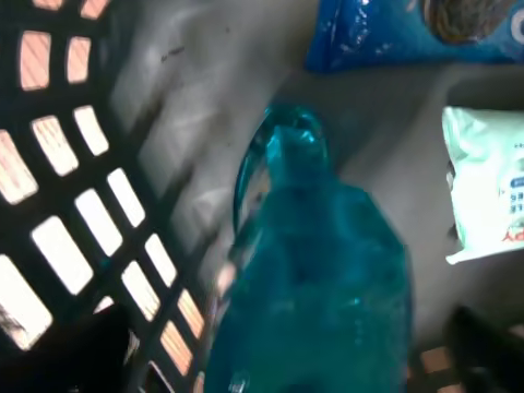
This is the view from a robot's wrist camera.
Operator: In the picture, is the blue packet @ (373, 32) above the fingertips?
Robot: Yes
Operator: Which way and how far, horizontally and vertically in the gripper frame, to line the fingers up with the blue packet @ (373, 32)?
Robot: Right: 3.6 centimetres, up: 6.9 centimetres
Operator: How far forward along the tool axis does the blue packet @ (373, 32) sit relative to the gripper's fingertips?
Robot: Roughly 8.8 centimetres
